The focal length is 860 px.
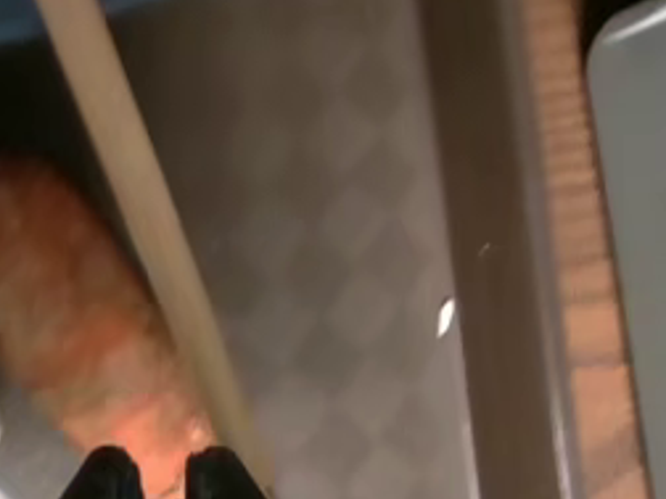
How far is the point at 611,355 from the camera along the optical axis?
0.207 meters

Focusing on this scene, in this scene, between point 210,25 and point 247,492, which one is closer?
point 247,492

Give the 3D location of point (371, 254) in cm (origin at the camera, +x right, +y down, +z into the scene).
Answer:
(0.7, 0.1, 18.0)

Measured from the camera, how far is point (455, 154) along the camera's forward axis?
7.26 inches

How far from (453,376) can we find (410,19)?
0.075 m

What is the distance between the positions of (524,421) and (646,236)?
4.9 cm

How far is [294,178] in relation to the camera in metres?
0.173

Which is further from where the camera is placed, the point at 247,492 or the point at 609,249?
the point at 609,249

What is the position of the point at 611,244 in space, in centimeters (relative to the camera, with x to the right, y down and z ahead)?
(6.0, -0.2, 20.7)

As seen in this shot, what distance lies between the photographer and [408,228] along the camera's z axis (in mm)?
183

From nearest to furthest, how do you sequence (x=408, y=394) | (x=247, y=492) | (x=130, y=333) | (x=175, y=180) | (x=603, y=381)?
1. (x=247, y=492)
2. (x=130, y=333)
3. (x=175, y=180)
4. (x=408, y=394)
5. (x=603, y=381)

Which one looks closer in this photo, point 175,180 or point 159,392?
point 159,392

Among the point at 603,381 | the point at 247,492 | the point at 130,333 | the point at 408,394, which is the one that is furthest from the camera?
the point at 603,381

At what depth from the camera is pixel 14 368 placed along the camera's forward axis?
0.424 ft

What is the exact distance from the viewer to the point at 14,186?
4.97 inches

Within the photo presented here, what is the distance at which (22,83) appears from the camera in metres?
0.149

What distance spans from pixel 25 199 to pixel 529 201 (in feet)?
0.324

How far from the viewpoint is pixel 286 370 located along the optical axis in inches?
6.78

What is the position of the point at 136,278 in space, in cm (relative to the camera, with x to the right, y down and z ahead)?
(-3.2, 0.5, 13.9)

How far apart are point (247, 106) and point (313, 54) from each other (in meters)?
0.018

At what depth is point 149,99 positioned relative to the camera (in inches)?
6.29

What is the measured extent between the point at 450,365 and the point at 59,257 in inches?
3.59

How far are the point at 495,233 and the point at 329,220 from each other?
0.034m
